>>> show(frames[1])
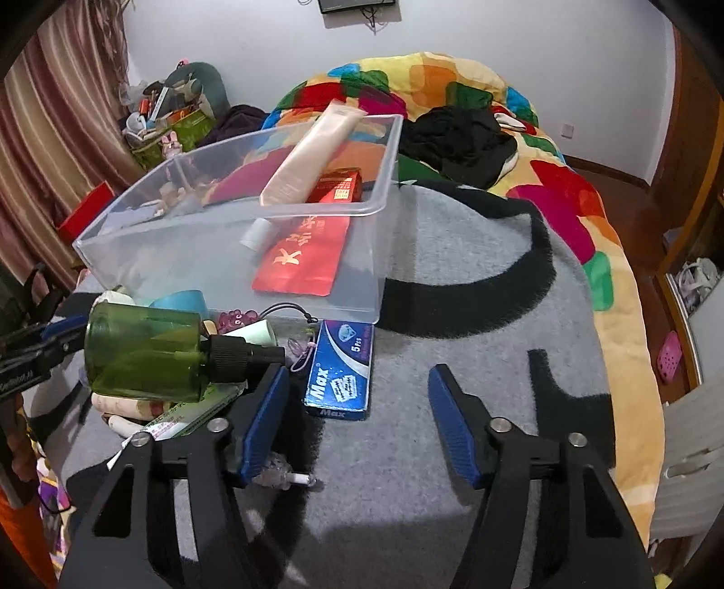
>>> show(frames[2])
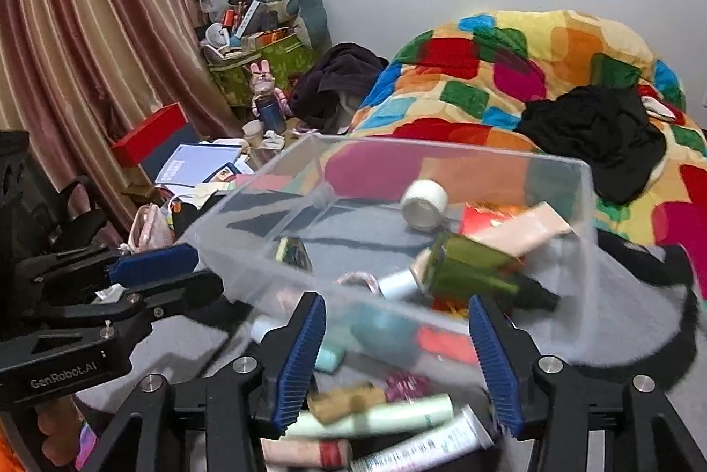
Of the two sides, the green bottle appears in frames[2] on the right.
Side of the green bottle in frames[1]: left.
